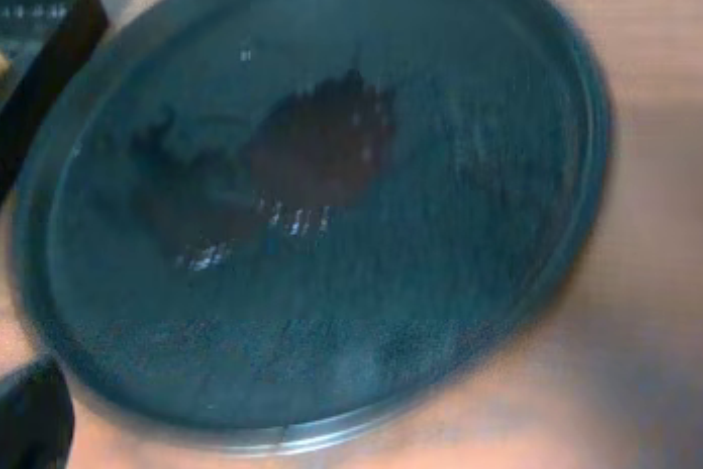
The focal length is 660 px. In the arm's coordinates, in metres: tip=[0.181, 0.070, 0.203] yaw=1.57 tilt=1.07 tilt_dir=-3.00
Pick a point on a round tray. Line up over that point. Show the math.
Round tray: at (314, 174)
Going straight down, the gripper lands: below the image
Gap right in the image ≈ -0.091 m
Gap up in the image ≈ 0.194 m
Image right, in the arm's axes = (cos(yaw), sin(yaw)) = (cos(1.57), sin(1.57)) = (0.001, 1.000)
Image up, in the arm's axes = (-sin(yaw), cos(yaw)) = (-1.000, 0.001)
Move = gap right × image right + gap up × image up = -0.091 × (0.001, 1.000) + 0.194 × (-1.000, 0.001) = (-0.194, -0.091) m
New position = tip + move = (0.181, 0.070) + (-0.194, -0.091) = (-0.013, -0.021) m
Length of the move = √((-0.194)² + (-0.091)²) = 0.214 m
Lined up before the move (within 0.02 m)? 0.214 ≥ 0.02, so no
